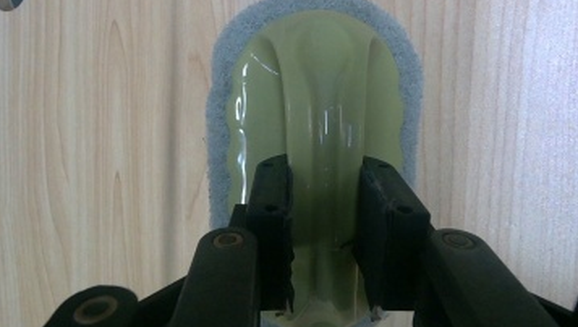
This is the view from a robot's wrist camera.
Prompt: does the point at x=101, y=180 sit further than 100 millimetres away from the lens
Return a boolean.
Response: true

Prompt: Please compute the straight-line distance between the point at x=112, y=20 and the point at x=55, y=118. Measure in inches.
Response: 3.3 inches

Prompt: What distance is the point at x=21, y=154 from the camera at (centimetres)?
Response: 27.0 centimetres

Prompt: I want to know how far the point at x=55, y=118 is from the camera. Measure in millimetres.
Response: 255 millimetres

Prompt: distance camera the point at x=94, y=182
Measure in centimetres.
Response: 24.4 centimetres

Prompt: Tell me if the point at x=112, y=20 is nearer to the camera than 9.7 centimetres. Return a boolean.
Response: false

